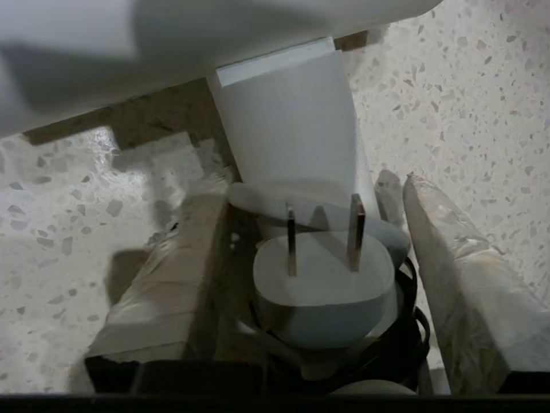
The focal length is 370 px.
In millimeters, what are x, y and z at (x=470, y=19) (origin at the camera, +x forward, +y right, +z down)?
(139, 75, -72)

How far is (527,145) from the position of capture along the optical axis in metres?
0.156

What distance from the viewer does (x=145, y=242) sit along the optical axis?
0.408 ft

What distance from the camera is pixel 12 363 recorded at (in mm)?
121

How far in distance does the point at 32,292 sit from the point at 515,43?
19.8 centimetres

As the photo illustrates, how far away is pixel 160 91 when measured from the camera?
0.386 ft

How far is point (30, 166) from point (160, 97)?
0.043 m

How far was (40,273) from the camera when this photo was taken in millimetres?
118

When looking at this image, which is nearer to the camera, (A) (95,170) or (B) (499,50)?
(A) (95,170)

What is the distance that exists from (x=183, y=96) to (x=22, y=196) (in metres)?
0.056

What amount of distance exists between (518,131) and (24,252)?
0.190 metres

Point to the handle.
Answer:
[289,120]

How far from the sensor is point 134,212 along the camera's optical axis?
0.400 feet

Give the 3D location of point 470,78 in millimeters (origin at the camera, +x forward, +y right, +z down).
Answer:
(143, 78, -51)

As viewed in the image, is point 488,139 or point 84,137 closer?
point 84,137

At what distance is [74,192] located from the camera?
116 mm

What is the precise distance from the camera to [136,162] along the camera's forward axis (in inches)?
4.69

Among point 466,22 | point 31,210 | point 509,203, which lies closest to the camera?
point 31,210
